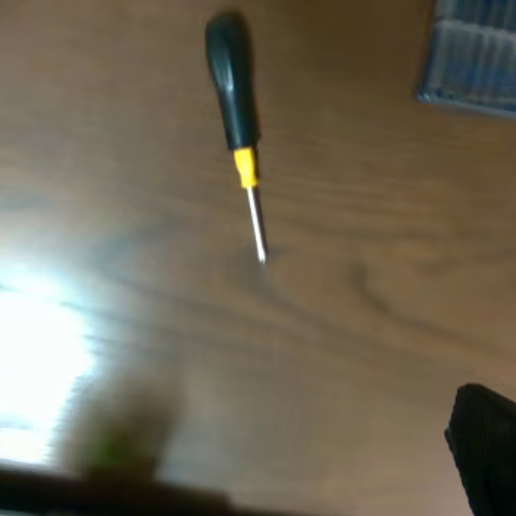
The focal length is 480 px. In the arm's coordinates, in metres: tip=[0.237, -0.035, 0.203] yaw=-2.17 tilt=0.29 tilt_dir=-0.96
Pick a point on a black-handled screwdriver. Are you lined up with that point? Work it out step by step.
Black-handled screwdriver: pixel (227, 30)
Spot straight below the gripper: (184, 252)
Offset right in the picture ≈ 0.025 m
Offset up in the picture ≈ 0.133 m
Picture right, in the arm's axes = (cos(yaw), sin(yaw)) = (cos(-2.17), sin(-2.17)) = (-0.564, -0.826)
Picture up, in the arm's axes = (-sin(yaw), cos(yaw)) = (0.826, -0.564)
Move = offset right × picture right + offset up × picture up = 0.025 × (-0.564, -0.826) + 0.133 × (0.826, -0.564) = (0.096, -0.096) m
New position = tip + move = (0.237, -0.035) + (0.096, -0.096) = (0.333, -0.131) m
Length of the move = √(0.096² + (-0.096)²) = 0.136 m
Lined up (within 0.02 m)? 0.136 ≥ 0.02, so no
